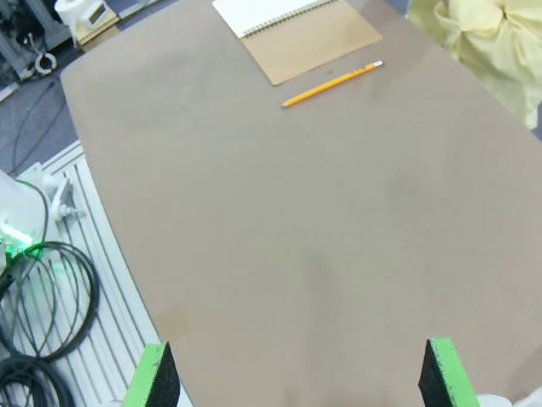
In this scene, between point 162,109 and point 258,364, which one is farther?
point 162,109

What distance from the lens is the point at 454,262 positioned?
50.7cm

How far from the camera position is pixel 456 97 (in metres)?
0.619

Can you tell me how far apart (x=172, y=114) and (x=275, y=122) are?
17.5 cm

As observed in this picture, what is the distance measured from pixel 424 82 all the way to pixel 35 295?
786mm

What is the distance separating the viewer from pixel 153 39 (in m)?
0.796

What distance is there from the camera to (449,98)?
0.620 metres

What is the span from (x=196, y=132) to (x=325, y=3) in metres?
0.354

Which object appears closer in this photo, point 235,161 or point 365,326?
point 365,326

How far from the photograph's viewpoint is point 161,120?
0.690 meters

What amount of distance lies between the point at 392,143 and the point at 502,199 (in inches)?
6.82

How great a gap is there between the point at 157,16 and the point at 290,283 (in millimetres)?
625

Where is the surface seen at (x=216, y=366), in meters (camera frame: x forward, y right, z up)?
(0.499, -0.067, -0.194)

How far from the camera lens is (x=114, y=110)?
72.3 centimetres

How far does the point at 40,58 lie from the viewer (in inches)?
81.71

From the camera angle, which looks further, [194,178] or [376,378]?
[194,178]

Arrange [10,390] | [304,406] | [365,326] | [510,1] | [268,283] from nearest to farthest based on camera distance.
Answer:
1. [304,406]
2. [365,326]
3. [268,283]
4. [510,1]
5. [10,390]

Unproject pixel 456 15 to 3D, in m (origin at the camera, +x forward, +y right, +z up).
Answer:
(0.649, 0.307, 0.323)

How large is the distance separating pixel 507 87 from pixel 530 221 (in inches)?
14.26

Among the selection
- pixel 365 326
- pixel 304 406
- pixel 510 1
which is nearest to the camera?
pixel 304 406

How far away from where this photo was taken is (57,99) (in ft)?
6.825

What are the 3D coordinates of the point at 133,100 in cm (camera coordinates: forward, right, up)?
(72.4, -24.0, 17.8)

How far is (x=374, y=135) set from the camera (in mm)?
610
